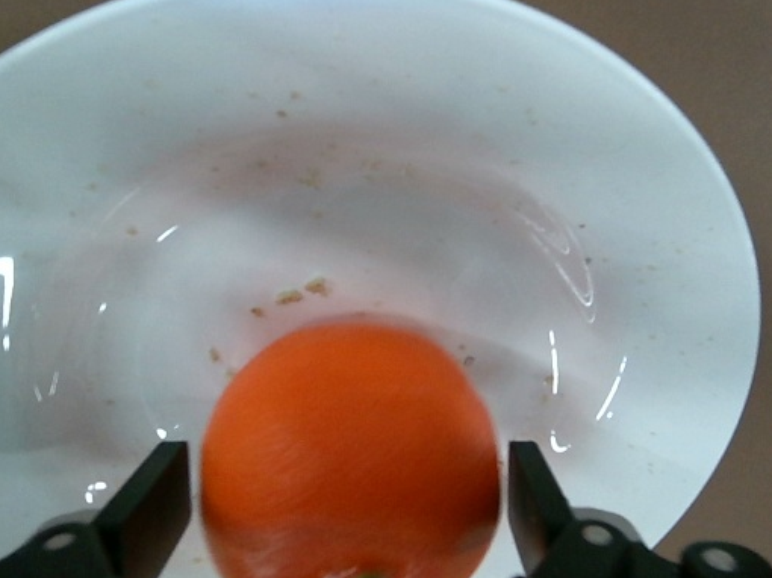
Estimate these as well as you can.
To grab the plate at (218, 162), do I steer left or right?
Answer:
I'm going with left.
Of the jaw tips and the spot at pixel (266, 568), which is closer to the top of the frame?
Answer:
The jaw tips are nearer the top of the frame than the spot at pixel (266, 568).
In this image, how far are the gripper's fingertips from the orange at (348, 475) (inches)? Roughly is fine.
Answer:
Roughly 2 inches.
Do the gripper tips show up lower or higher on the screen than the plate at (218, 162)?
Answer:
In the image, the gripper tips appear lower than the plate at (218, 162).
